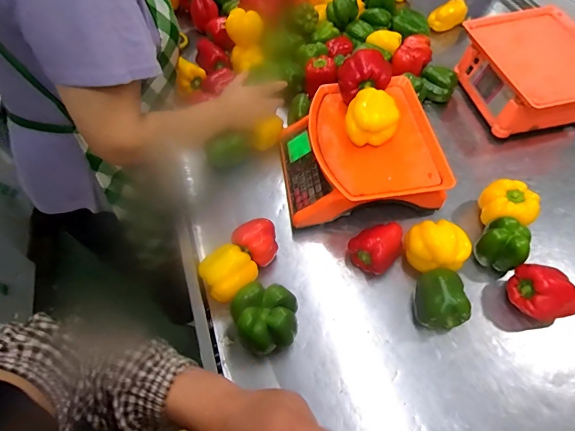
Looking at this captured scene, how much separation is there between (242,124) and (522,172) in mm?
600

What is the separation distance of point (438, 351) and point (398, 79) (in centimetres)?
53.2

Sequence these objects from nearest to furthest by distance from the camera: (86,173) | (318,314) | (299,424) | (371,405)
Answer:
(299,424) < (371,405) < (318,314) < (86,173)

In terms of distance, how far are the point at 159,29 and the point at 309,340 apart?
0.58 metres

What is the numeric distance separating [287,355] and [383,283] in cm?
21.3

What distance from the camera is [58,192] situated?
0.75m

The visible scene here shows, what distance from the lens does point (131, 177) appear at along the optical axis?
780 mm

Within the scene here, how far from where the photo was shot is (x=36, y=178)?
0.75m

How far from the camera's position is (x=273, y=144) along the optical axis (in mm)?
831

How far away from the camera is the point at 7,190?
163.4 cm

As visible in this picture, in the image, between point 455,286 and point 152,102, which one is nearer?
point 455,286

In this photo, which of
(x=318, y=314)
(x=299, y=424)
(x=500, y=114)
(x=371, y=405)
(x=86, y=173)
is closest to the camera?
(x=299, y=424)

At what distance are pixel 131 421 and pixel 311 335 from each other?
335mm

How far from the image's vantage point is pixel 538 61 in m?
0.81

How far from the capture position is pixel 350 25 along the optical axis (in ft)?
3.32

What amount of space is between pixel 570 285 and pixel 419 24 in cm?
78.1

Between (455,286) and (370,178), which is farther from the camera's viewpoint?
(370,178)

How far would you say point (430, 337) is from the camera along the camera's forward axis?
618mm

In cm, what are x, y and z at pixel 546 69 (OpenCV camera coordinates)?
(55.6, -31.4, 79.8)

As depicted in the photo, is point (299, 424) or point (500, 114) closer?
point (299, 424)

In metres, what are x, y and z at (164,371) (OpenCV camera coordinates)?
(-0.118, 0.150, 0.356)

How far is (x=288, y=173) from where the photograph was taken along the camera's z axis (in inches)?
30.95

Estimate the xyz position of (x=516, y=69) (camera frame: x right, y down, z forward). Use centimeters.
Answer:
(49.9, -31.7, 80.9)
